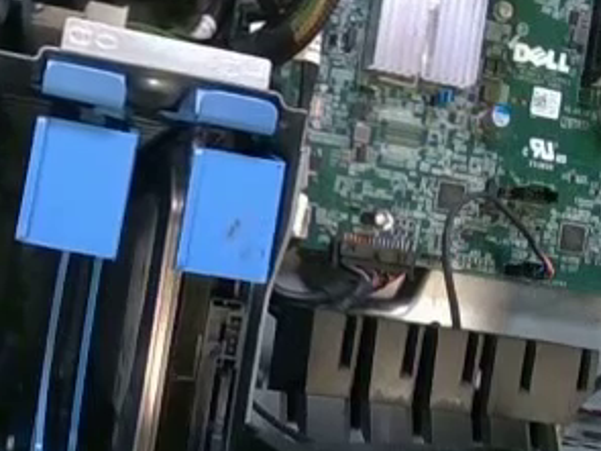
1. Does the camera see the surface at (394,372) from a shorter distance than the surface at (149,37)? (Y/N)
N
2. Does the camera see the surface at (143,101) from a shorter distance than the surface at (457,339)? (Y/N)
Y
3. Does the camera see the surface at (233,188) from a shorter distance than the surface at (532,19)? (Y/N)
Y
